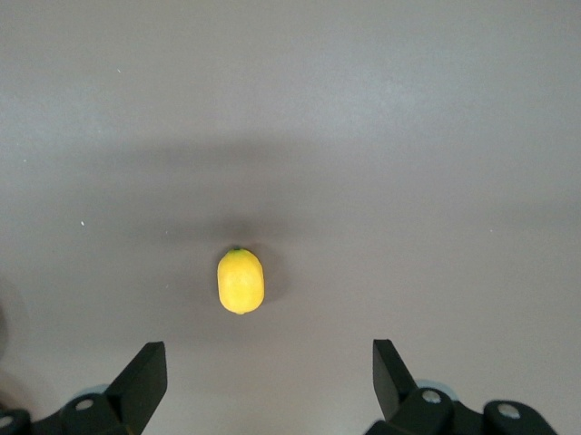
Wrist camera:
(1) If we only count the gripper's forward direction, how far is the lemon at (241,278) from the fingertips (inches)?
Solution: 10.7 inches.
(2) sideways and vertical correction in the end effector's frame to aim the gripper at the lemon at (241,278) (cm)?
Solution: Left 5.1 centimeters, down 4.6 centimeters.
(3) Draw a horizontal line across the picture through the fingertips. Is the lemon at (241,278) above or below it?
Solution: Above.
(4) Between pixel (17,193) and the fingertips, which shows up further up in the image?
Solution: Pixel (17,193).
